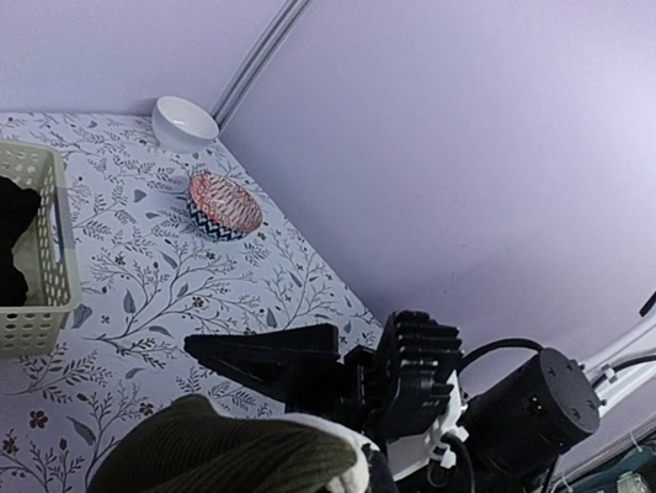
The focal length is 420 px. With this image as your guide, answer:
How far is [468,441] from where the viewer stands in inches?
8.45

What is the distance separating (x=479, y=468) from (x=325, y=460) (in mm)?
191

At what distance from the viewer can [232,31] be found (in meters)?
0.692

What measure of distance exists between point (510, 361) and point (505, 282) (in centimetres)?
14.2

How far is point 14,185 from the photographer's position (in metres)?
0.353

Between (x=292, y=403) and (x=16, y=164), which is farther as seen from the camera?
(x=16, y=164)

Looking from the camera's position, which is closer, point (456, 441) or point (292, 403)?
point (456, 441)

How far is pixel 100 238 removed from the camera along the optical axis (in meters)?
0.450

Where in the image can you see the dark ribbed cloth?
(204,471)

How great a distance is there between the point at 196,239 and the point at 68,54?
0.337 metres

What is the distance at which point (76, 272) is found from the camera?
0.302 metres

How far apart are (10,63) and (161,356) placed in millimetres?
441

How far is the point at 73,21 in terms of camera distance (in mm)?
449

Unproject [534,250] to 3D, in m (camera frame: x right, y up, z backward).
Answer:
(0.330, -0.006, -0.616)

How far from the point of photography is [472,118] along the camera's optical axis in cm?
63.3

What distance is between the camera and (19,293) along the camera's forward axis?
0.310 meters

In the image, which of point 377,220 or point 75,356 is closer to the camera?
point 75,356

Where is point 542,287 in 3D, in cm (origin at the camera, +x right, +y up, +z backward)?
(34.7, -6.6, -61.9)
